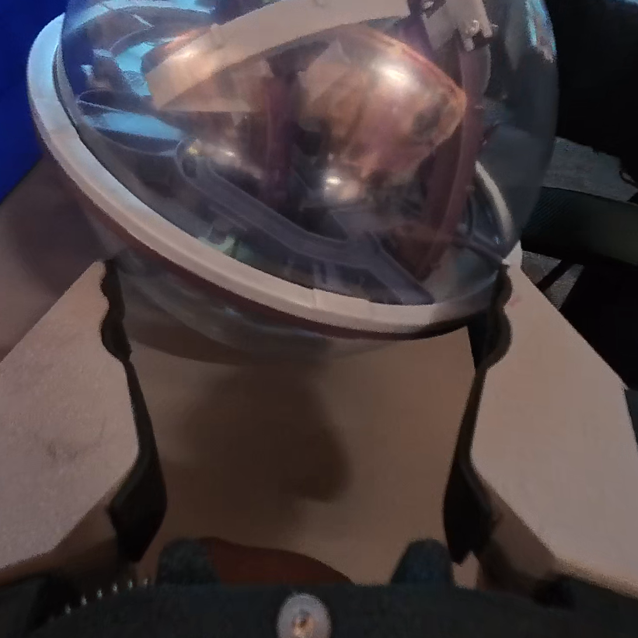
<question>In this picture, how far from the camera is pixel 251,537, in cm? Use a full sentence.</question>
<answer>Pixel 251,537 sits 16.4 cm from the camera.</answer>
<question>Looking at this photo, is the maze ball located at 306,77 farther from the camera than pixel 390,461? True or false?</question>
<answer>False</answer>
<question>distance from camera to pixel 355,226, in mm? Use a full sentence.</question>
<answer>Relative to the camera, pixel 355,226 sits at a depth of 104 mm.</answer>
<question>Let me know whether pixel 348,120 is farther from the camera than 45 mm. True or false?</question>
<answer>True</answer>
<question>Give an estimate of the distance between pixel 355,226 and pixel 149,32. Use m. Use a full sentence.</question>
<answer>A straight line from pixel 355,226 to pixel 149,32 would be 0.062 m long.</answer>
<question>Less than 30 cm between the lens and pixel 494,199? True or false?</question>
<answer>True</answer>
